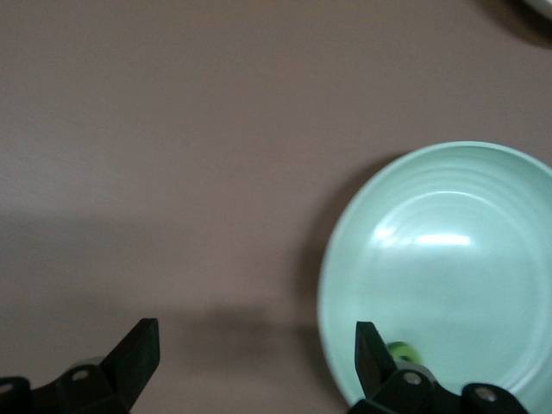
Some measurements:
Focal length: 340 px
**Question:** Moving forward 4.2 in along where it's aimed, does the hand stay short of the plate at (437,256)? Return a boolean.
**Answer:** false

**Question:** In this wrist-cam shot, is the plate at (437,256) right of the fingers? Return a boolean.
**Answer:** true

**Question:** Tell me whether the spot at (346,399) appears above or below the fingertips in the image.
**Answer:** below

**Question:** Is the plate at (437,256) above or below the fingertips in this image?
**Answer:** above

